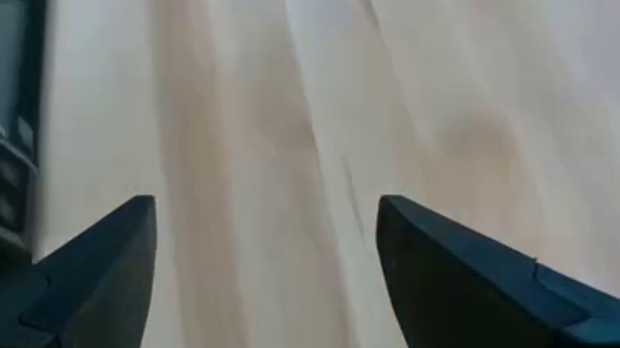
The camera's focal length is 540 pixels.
which farther the spot at 75,312 or the spot at 387,247: The spot at 387,247.
the spot at 480,39 depth value: 28.8 cm.
the spot at 52,278 depth: 6.7 cm.
lens-to-spot at 204,178 distance: 25.9 cm.
the spot at 184,290 distance to camera: 23.7 cm.
measured depth of the spot at 497,155: 26.0 cm.
real distance the spot at 52,278 to the spot at 204,178: 19.3 cm.
